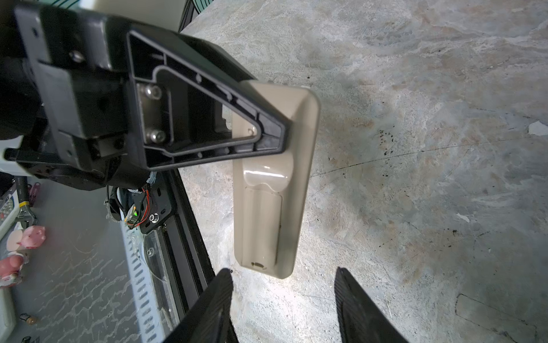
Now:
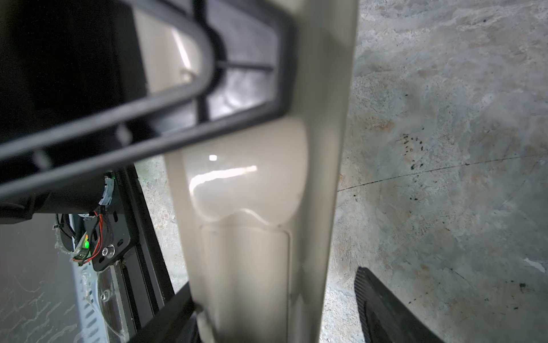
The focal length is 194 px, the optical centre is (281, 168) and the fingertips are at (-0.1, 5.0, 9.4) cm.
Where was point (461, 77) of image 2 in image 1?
[421, 90]
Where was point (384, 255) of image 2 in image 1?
[363, 215]
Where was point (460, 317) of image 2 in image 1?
[413, 254]
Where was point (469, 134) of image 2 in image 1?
[425, 130]
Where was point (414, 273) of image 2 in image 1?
[383, 227]
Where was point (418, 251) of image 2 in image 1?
[387, 211]
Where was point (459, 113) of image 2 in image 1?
[419, 115]
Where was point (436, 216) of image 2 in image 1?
[400, 187]
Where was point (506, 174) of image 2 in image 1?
[448, 158]
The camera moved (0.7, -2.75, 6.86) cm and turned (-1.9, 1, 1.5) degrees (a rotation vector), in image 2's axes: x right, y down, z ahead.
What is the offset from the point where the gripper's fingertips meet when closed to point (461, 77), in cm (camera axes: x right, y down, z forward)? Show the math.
In image 1: (421, 90)
Lens distortion: small
Without the rotation = (421, 90) rotated by (1.9, -1, -1.5) degrees = (416, 80)
Disparity in x = 416 − 461 = -45 px
Pixels from centre = 416 − 281 = 135 px
Depth = (focal length × move right − pixels from centre × move ahead) / disparity = (194 × 0.7 − 135 × 6.86) / (-45) = (135.8 − 926.1) / (-45) = -790.3 / (-45) = 17.6 cm
Right of the camera ≈ 16.4 cm
Down from the camera ≈ -7.8 cm
From the fingertips = (right, down, depth) − fingertips = (16.4, -7.8, 17.6) − (-0.1, 5.0, 9.4) = (16.5, -12.8, 8.2) cm
Between the fingers? no
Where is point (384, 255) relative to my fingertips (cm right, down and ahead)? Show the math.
In image 1: (363, 215)
Lens distortion: small
Without the rotation = (363, 215) rotated by (1.9, -1, -1.5) degrees = (360, 206)
Disparity in y = 206 − 255 = -49 px
Pixels from centre = 206 − 168 = 38 px
Depth = (focal length × move down − pixels from centre × move ahead) / disparity = (194 × (-2.75) − 38 × 6.86) / (-49) = (-533.5 − 260.68) / (-49) = -794.18 / (-49) = 16.2 cm
Right of the camera ≈ 8.5 cm
Down from the camera ≈ 6.8 cm
From the fingertips = (right, down, depth) − fingertips = (8.5, 6.8, 16.2) − (-0.1, 5.0, 9.4) = (8.6, 1.8, 6.8) cm
Between the fingers? no
